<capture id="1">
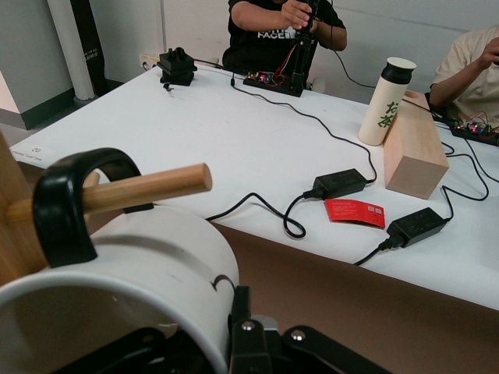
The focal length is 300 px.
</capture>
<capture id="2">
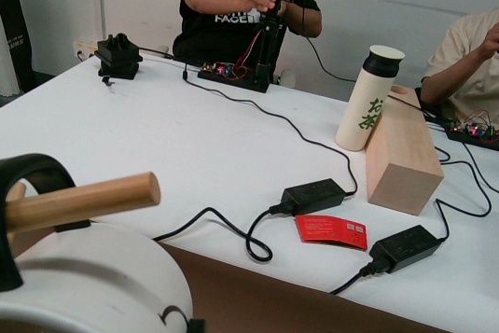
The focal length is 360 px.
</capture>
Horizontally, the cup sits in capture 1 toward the left.
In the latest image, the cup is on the left.
